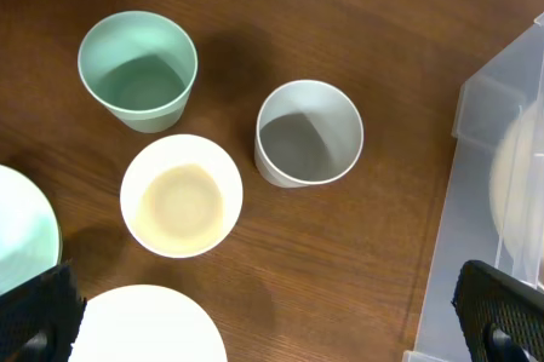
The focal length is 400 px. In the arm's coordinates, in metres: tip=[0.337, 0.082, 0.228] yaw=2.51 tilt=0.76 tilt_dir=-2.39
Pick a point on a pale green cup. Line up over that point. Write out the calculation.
Pale green cup: at (138, 61)
Spot straight below the gripper: (219, 267)
Error right in the image ≈ -0.075 m
Error up in the image ≈ 0.163 m
Image right, in the arm's axes = (cos(yaw), sin(yaw)) = (cos(2.51), sin(2.51)) = (-0.807, 0.590)
Image up, in the arm's axes = (-sin(yaw), cos(yaw)) = (-0.590, -0.807)
Move = error right × image right + error up × image up = -0.075 × (-0.807, 0.590) + 0.163 × (-0.590, -0.807) = (-0.036, -0.176) m
Goal = tip + move = (0.337, 0.082) + (-0.036, -0.176) = (0.301, -0.094) m
Length of the move = √((-0.036)² + (-0.176)²) = 0.180 m
Lined up to begin with (within 0.02 m)? 0.180 ≥ 0.02, so no
